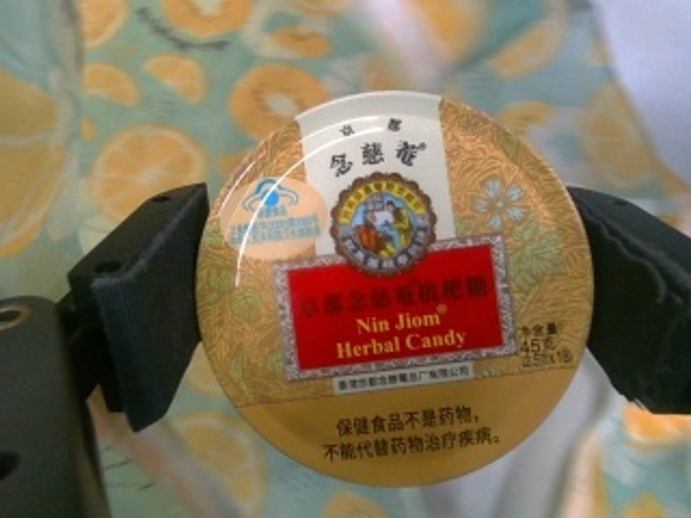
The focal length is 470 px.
Not the length, the width: how wide is the round tin?
A. 4.0 centimeters
B. 6.4 centimeters
B. 6.4 centimeters
